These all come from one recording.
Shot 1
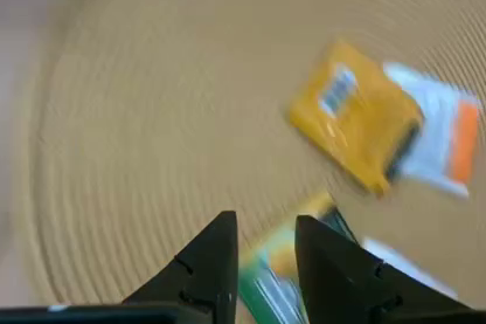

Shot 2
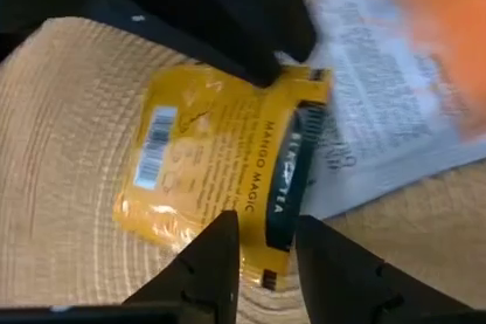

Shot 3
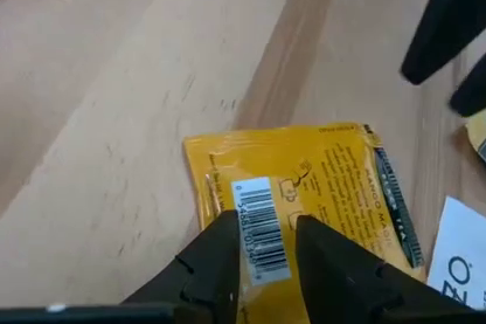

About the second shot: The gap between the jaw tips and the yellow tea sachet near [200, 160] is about 35 mm.
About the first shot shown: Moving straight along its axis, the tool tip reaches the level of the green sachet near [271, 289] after 71 mm.
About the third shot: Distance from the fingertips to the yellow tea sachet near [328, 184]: 28 mm.
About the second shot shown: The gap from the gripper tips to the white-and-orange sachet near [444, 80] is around 63 mm.
